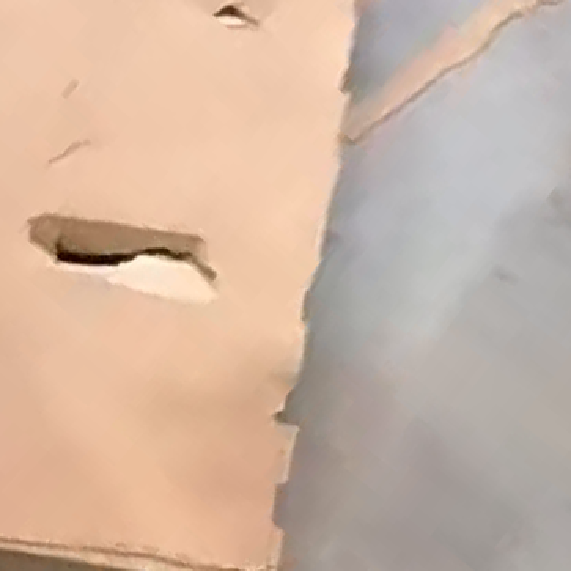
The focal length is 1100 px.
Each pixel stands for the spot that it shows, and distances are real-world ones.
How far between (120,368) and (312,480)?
0.280 meters

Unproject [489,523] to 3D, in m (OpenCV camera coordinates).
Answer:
(0.246, 0.286, 1.292)

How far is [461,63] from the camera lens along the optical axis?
5.193ft

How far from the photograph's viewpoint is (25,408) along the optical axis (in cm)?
139.7

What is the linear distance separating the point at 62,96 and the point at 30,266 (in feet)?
0.784

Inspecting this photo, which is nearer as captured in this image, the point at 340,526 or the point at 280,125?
the point at 340,526

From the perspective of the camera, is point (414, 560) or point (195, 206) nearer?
point (414, 560)

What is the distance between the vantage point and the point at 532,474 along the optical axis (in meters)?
1.286

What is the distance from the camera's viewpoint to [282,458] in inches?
52.69

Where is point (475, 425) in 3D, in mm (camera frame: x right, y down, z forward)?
(232, 171, 1317)

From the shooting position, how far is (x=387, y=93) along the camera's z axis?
1579 millimetres

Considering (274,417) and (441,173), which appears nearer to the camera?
(274,417)

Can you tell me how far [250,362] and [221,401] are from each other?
0.061 meters

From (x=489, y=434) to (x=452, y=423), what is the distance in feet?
0.161

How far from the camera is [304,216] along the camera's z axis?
1413 mm

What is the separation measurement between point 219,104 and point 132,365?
1.216 feet

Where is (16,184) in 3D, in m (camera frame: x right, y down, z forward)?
(-0.354, -0.132, 1.499)

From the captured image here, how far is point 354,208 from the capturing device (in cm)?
147.9

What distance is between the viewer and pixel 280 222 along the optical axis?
4.649 feet

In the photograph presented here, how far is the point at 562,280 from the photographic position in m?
1.343

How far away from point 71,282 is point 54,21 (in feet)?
1.228
